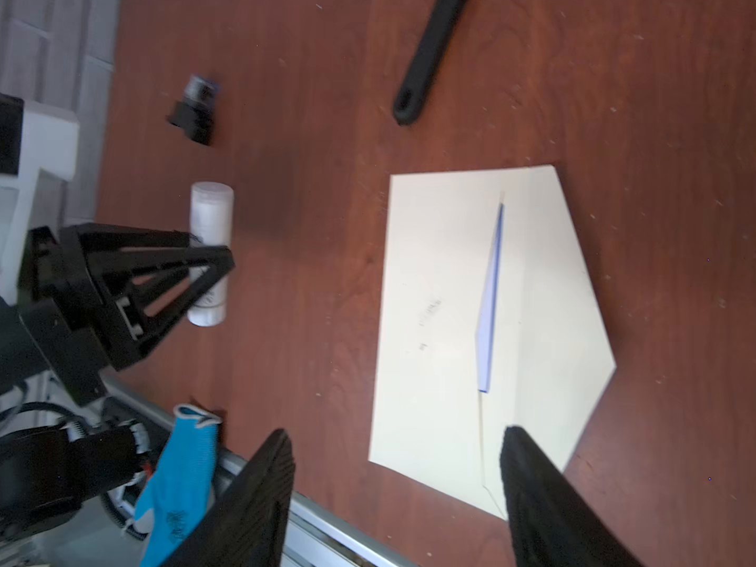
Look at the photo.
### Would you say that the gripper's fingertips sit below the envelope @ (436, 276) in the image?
Yes.

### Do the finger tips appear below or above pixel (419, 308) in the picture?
The finger tips appear below pixel (419, 308) in the picture.

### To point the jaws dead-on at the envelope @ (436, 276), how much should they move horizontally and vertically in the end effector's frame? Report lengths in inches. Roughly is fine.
The sideways and vertical offset from the gripper's axis to the envelope @ (436, 276) is 1 in right and 2 in down.

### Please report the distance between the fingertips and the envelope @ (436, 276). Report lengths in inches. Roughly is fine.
Measured at the fingertips, my distance to the envelope @ (436, 276) is 7 in.

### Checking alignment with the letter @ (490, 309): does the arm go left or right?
From the hand's current position, the letter @ (490, 309) is to the right.

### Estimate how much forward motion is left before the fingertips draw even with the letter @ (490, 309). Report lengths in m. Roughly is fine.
The remaining forward travel before the fingers are even with the letter @ (490, 309) is 0.14 m.

